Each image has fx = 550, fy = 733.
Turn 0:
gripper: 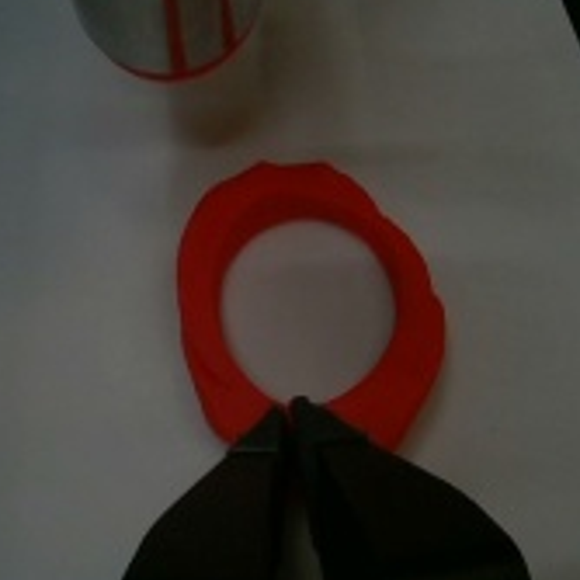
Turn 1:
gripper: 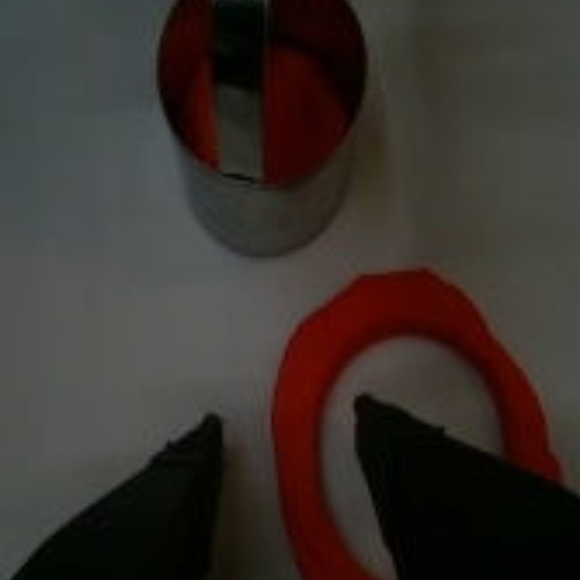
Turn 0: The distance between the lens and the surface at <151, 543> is 8 cm.
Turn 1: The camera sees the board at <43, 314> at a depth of 16 cm.
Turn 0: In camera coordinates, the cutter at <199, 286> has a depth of 16 cm.
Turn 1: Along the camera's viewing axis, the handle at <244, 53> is 11 cm out.
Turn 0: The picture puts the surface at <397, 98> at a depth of 20 cm.
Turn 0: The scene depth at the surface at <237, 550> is 8 cm.
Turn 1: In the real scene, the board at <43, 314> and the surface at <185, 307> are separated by 4 cm, point to point.
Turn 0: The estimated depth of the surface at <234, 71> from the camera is 20 cm.
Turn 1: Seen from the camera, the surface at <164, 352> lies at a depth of 16 cm.
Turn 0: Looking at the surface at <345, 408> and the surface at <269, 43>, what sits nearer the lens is the surface at <345, 408>.
